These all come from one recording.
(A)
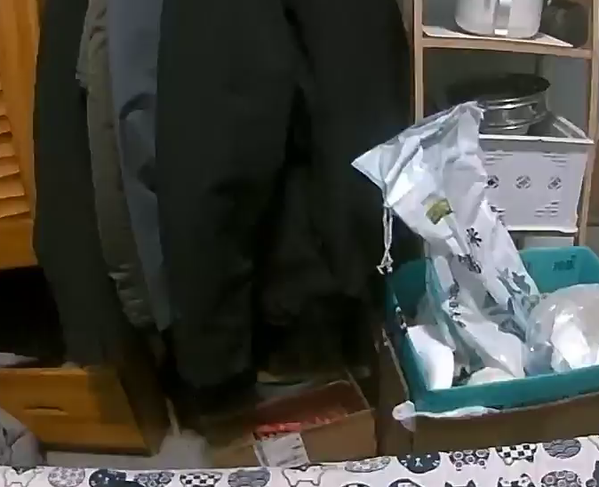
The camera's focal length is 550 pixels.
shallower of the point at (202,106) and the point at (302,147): The point at (202,106).
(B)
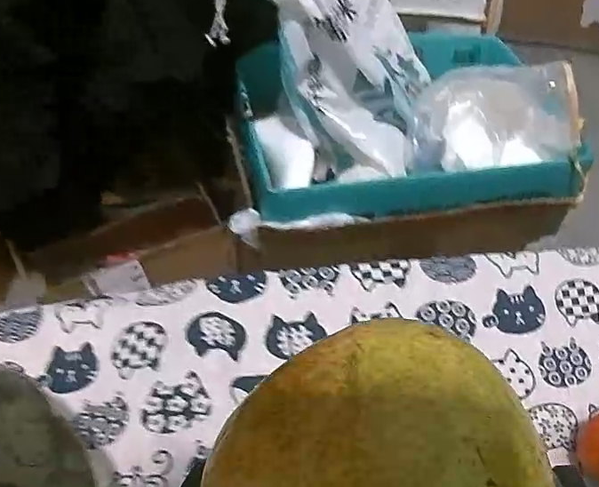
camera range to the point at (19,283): 0.85 m.
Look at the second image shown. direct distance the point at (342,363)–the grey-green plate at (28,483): 0.28 m.
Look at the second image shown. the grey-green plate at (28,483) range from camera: 0.28 m.
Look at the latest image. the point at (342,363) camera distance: 0.09 m.
